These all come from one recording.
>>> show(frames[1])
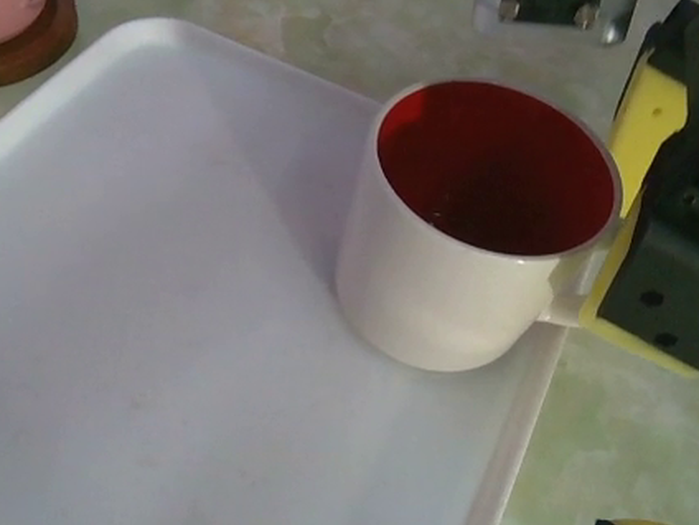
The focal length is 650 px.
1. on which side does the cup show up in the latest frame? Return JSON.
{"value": "right"}
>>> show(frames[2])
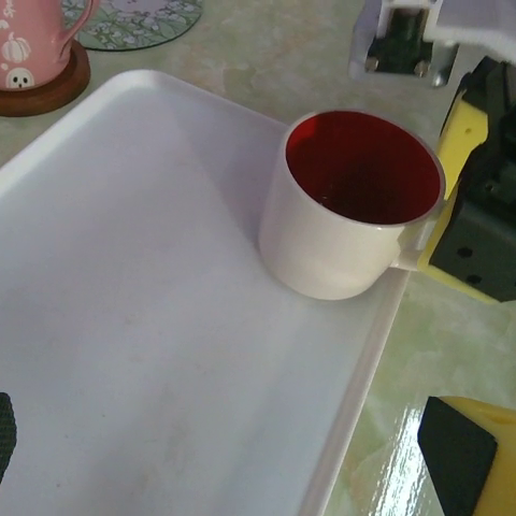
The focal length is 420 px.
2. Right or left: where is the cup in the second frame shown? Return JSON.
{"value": "right"}
